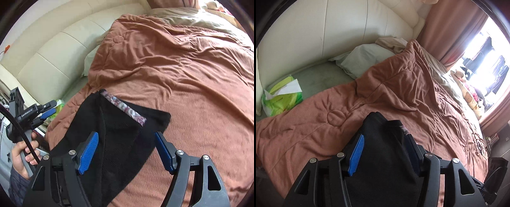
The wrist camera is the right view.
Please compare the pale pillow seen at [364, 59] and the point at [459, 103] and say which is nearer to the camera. the pale pillow seen at [364, 59]
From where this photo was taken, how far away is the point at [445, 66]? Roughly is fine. 111 cm
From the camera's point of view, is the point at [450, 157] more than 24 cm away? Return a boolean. true
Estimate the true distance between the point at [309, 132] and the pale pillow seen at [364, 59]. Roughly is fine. 32 cm
